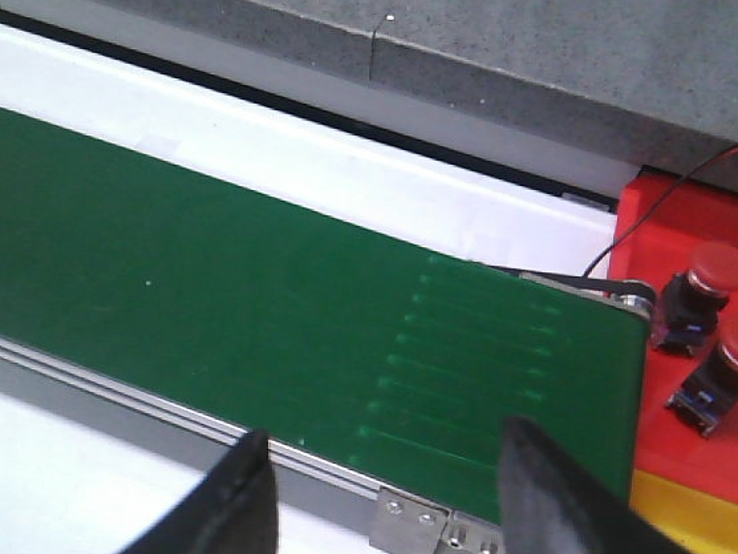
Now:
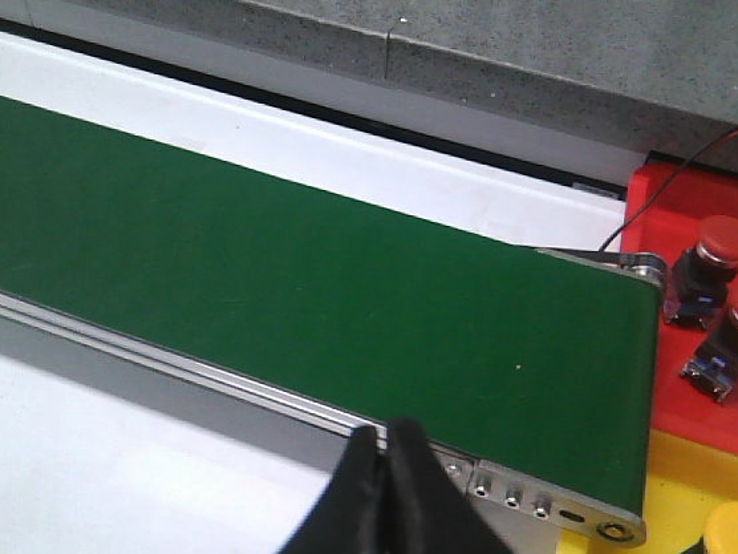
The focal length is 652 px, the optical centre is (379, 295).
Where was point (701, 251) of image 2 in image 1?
[692, 279]
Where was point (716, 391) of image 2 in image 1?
[701, 424]
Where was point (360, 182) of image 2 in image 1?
[341, 188]
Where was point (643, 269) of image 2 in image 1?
[630, 298]
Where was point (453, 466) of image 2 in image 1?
[426, 516]
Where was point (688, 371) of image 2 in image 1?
[673, 402]
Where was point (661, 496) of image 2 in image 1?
hidden
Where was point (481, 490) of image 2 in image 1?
[454, 542]
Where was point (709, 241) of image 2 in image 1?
[700, 269]
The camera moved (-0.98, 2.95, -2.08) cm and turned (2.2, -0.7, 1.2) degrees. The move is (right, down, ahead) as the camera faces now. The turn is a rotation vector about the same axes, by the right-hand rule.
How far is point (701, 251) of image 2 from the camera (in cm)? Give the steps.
In image 1: (692, 279)
Lens distortion: small
Without the rotation = (692, 279) rotated by (-2.2, 0.7, -1.2) degrees = (702, 297)
Parallax in y = 297 - 251 = 46 px
Pixels from centre = 297 - 295 = 2 px
Depth = (focal length * move down - pixels from centre * move ahead) / parallax = (652 * 2.95 - 2 * (-2.08)) / 46 = (1923.4 - (-4.16)) / 46 = 1927.56 / 46 = 41.9 cm
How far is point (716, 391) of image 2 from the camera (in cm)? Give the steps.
In image 1: (701, 424)
Lens distortion: small
Without the rotation = (701, 424) rotated by (-2.2, 0.7, -1.2) degrees = (717, 444)
Parallax in y = 444 - 391 = 53 px
Pixels from centre = 444 - 295 = 149 px
Depth = (focal length * move down - pixels from centre * move ahead) / parallax = (652 * 2.95 - 149 * (-2.08)) / 53 = (1923.4 - (-309.92)) / 53 = 2233.32 / 53 = 42.1 cm
